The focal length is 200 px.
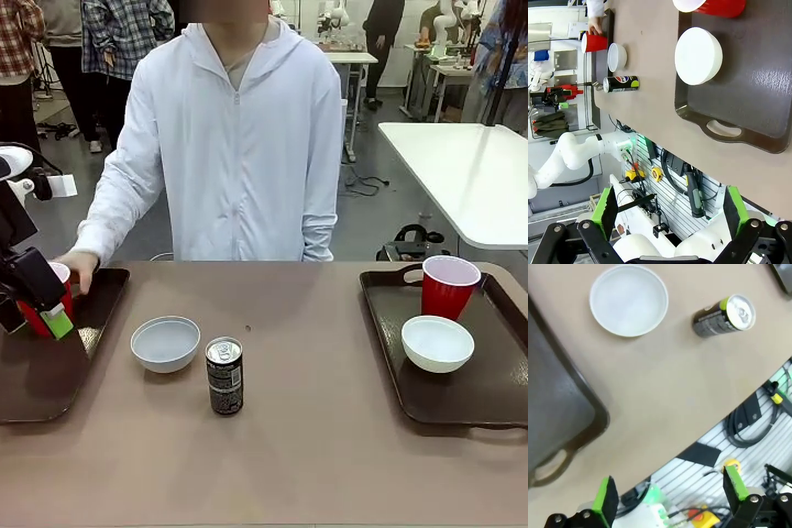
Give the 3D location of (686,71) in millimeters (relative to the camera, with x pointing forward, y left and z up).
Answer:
(381, -52, 120)

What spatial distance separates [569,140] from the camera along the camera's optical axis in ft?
3.146

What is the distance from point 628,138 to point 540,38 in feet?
12.166

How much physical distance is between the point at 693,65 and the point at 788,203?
1.025 feet

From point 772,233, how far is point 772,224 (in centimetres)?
46.0

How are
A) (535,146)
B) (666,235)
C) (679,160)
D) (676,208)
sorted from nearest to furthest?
(679,160) < (676,208) < (666,235) < (535,146)

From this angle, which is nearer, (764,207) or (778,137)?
(778,137)

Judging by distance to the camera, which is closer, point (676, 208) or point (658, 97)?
point (658, 97)

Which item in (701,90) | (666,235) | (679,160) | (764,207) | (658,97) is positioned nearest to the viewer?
(764,207)

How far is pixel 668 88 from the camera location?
53.4 centimetres

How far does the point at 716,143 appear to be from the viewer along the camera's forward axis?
1.393ft

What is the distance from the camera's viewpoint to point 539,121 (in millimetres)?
3740

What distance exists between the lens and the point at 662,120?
23.07 inches

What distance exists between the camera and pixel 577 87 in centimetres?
414.3

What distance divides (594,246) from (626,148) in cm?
102.5

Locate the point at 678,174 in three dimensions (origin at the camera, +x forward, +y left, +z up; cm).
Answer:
(78.6, -7.4, -17.1)

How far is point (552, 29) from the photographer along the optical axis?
3.338m

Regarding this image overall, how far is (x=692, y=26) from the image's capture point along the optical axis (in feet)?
1.363

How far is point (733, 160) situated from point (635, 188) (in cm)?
85.1

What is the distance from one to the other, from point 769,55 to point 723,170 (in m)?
0.257

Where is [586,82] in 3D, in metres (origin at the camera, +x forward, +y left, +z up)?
(4.097, 1.629, 1.085)

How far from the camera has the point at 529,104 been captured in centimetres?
65.9

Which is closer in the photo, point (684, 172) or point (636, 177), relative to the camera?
point (684, 172)
